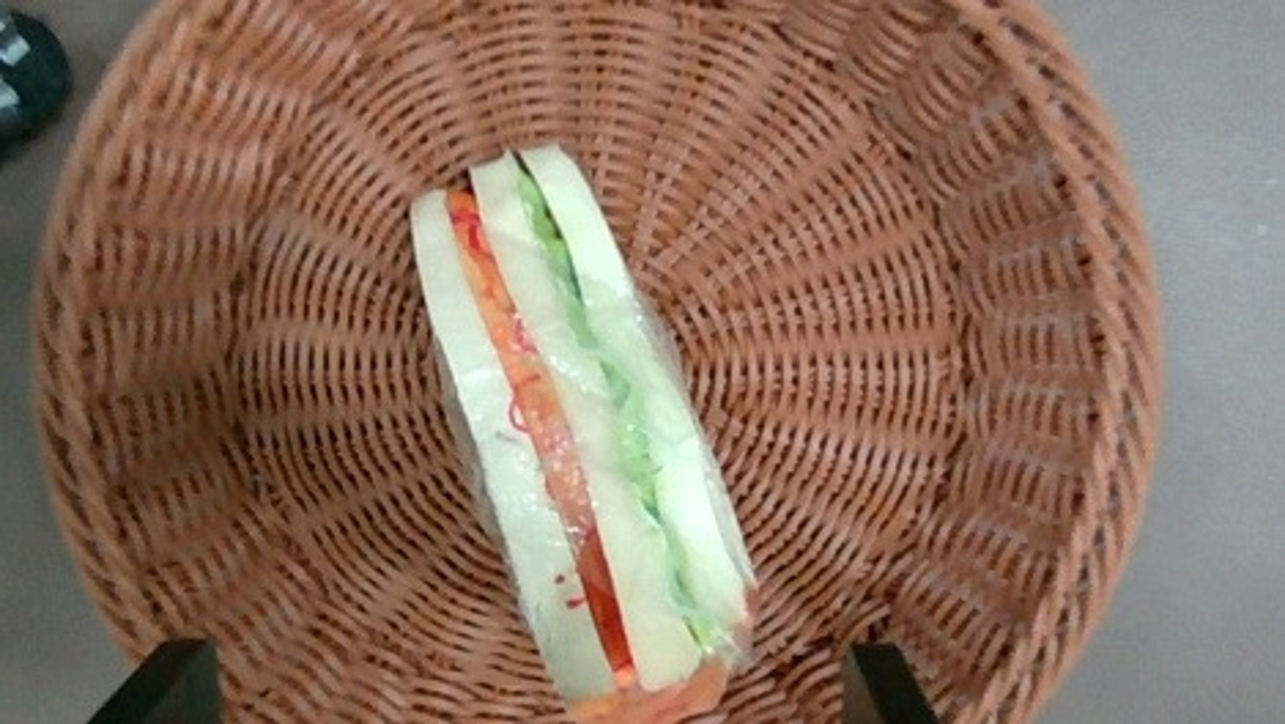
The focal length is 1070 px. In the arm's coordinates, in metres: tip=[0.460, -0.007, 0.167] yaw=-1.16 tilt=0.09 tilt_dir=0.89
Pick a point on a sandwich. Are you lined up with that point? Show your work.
Sandwich: at (579, 445)
Going straight down, the gripper lands at: (569, 555)
Error right in the picture ≈ 0.001 m
Error up in the picture ≈ 0.018 m
Picture right, in the arm's axes = (cos(yaw), sin(yaw)) = (cos(-1.16), sin(-1.16)) = (0.399, -0.917)
Picture up, in the arm's axes = (-sin(yaw), cos(yaw)) = (0.917, 0.399)
Move = error right * picture right + error up * picture up = 0.001 * (0.399, -0.917) + 0.018 * (0.917, 0.399) = (0.017, 0.006) m
Target = tip + move = (0.460, -0.007) + (0.017, 0.006) = (0.477, -0.001) m
Distance to move = sqrt(0.017^2 + 0.006^2) = 0.018 m
Lined up (within 0.02 m)? 0.018 < 0.02, so yes
